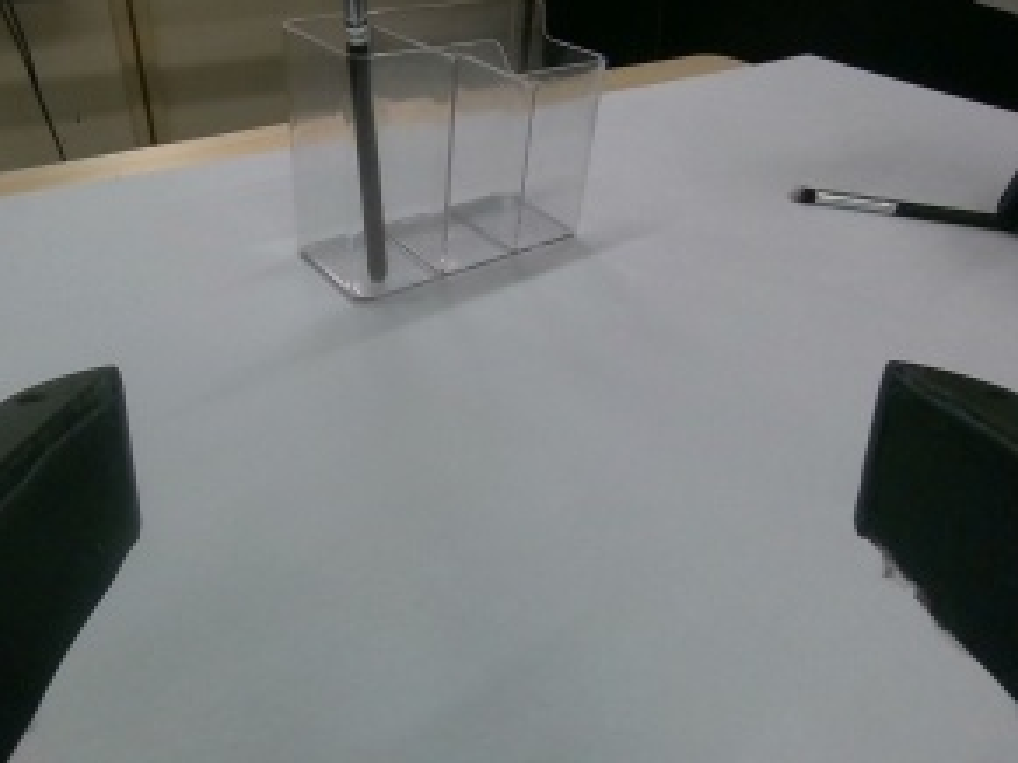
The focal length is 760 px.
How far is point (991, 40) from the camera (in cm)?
98.2
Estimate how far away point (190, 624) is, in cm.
19.1
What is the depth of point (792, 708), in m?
0.177
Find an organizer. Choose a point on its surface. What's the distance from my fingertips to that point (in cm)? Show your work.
Where the fingertips would meet: at (486, 393), depth ≈ 11.4 cm
Organizer: at (484, 89), depth ≈ 29.3 cm
Forward = object depth − fingertip depth = 29.3 − 11.4 = 17.9 cm
Right of the fingertips ≈ 1.5 cm
Down from the fingertips ≈ -10.6 cm
Total distance = √(forward² + right² + down²) = √(17.9² + 1.5² + (-10.6)²) = 20.9 cm
